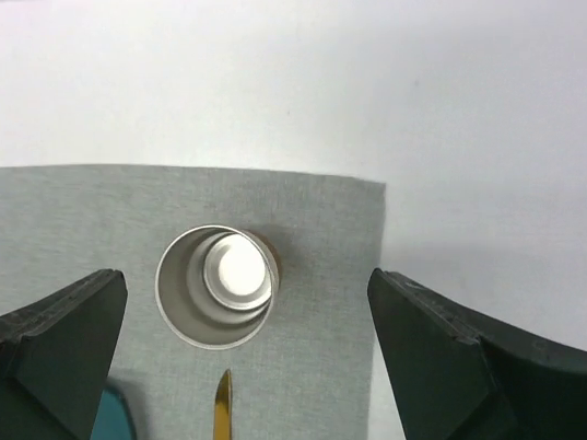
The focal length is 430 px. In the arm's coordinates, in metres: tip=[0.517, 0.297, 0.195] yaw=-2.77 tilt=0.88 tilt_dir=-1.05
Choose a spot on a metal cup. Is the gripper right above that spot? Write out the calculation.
Metal cup: pixel (218, 276)
Spot straight below the gripper: (286, 241)
Offset right in the image ≈ -0.055 m
Offset up in the image ≈ -0.028 m
Image right, in the arm's axes = (cos(yaw), sin(yaw)) = (cos(-2.77), sin(-2.77)) = (-0.932, -0.363)
Image up, in the arm's axes = (-sin(yaw), cos(yaw)) = (0.363, -0.932)
Move = offset right × image right + offset up × image up = -0.055 × (-0.932, -0.363) + (-0.028) × (0.363, -0.932) = (0.041, 0.046) m
New position = tip + move = (0.517, 0.297) + (0.041, 0.046) = (0.558, 0.343) m
Distance to move = √(0.041² + 0.046²) = 0.062 m
Lined up (within 0.02 m)? 0.062 ≥ 0.02, so no
